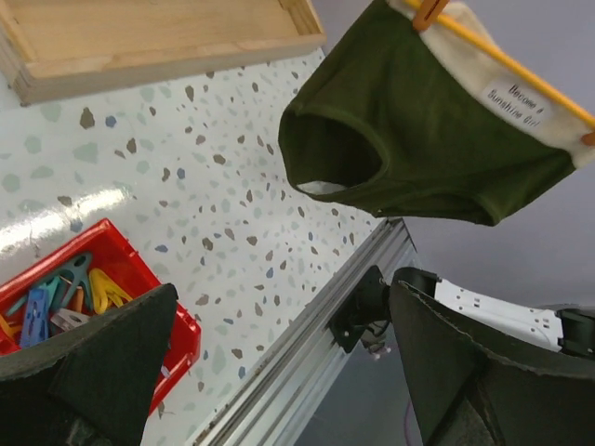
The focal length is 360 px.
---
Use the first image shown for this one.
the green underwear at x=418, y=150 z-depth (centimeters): 34.1
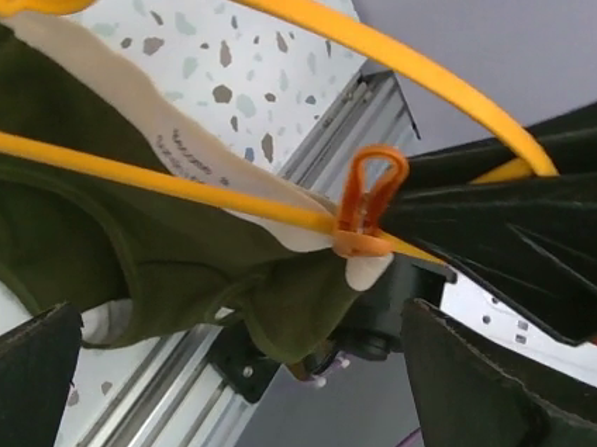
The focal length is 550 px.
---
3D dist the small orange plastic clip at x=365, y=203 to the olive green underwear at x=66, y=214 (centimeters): 23.2
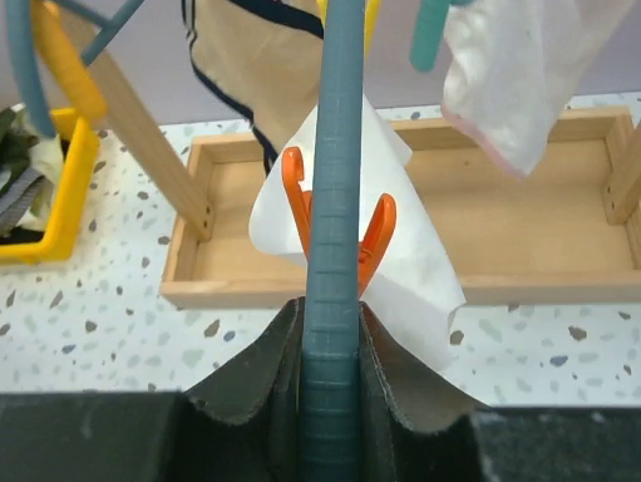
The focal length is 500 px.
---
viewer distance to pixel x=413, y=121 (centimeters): 65.8
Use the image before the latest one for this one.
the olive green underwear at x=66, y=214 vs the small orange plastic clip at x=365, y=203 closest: small orange plastic clip
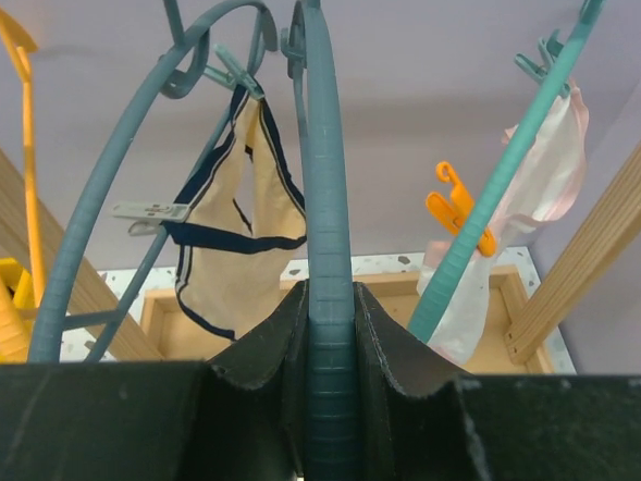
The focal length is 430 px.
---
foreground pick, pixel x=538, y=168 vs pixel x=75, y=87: pixel x=538, y=168
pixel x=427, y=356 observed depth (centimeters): 8.3
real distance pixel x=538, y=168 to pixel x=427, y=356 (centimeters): 32.3
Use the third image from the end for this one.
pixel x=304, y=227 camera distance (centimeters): 19.2
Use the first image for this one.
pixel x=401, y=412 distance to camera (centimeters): 70.8
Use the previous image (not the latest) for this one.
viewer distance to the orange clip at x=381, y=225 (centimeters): 14.8
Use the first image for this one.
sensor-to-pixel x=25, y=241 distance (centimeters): 33.8
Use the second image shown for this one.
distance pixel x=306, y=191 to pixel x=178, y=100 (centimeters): 26.0
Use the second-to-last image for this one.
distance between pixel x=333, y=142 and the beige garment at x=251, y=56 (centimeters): 26.8
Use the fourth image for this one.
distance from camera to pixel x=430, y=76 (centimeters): 47.0
